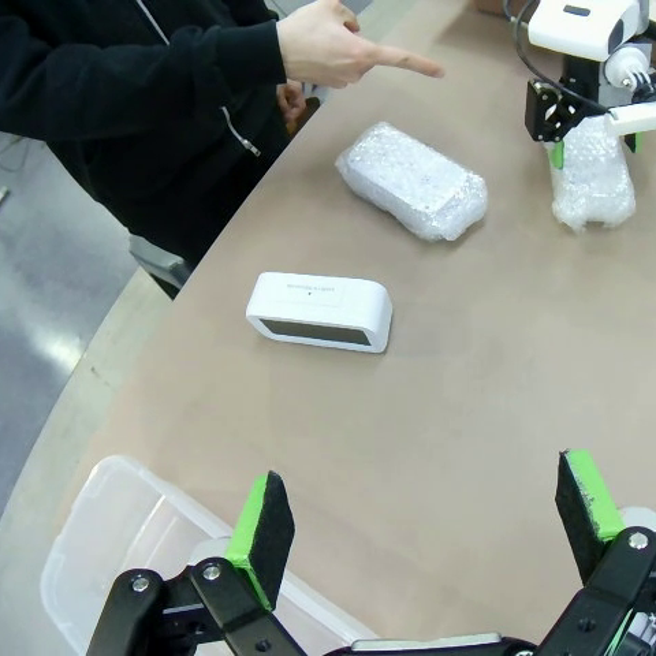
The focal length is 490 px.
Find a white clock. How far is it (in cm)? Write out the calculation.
Pixel: (317, 309)
Endpoints: (248, 301), (391, 319)
Size in the image = sqrt((391 - 248)^2 + (319 - 301)^2) = 144 px
Real size ≈ 13.9 cm
Distance = focal length * real size / size in the image = 490 * 13.9 / 144 = 47.3 cm
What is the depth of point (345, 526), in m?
0.445
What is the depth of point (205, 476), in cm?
48.3
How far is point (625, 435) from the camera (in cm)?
43.2
